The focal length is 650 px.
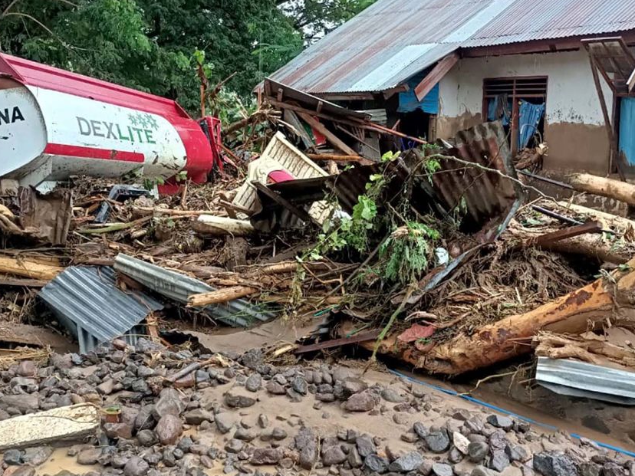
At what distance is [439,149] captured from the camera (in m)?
5.09

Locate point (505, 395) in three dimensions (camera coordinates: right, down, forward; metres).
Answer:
(1.35, 1.13, 4.65)

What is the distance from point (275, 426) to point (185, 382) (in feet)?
2.75

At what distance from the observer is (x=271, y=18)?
18.3m

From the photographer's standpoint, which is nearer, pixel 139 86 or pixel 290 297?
pixel 290 297

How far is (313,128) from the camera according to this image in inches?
428

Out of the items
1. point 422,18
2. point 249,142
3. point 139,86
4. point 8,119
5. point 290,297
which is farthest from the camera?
point 139,86

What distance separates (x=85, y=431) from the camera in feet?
12.4

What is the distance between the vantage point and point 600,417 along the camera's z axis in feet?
13.8

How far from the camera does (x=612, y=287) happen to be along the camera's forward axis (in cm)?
433

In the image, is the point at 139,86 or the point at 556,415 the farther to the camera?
the point at 139,86

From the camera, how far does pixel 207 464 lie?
11.8 ft

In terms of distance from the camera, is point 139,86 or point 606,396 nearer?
point 606,396

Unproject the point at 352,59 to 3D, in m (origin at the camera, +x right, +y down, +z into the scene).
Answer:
(0.72, -3.67, 13.25)

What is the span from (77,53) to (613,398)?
12976mm

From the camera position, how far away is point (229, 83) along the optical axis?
18.6m

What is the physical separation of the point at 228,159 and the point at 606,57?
18.6ft

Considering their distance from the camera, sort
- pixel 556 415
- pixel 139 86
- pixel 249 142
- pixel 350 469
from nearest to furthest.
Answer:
pixel 350 469 < pixel 556 415 < pixel 249 142 < pixel 139 86

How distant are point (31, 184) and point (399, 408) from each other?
4.93 m

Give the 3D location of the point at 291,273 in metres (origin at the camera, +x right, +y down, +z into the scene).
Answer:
(-0.24, 0.33, 5.98)

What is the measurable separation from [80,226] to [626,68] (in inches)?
289

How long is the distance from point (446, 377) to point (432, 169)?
160 cm

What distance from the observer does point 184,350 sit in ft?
17.3
